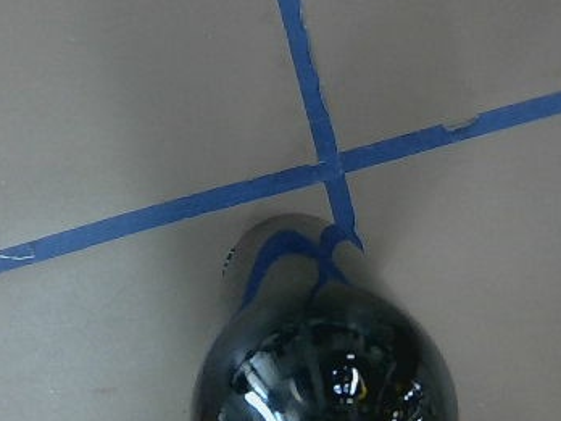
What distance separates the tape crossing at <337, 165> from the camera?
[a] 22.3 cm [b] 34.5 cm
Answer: b
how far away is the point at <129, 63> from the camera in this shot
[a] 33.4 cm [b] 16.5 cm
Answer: a
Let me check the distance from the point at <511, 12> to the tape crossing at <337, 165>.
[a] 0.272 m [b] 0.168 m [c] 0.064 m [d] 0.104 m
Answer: d
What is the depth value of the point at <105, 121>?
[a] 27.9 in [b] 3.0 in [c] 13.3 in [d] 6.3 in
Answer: c
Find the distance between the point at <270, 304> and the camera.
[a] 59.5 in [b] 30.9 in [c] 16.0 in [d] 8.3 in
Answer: d
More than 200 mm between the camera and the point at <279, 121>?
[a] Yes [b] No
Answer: a
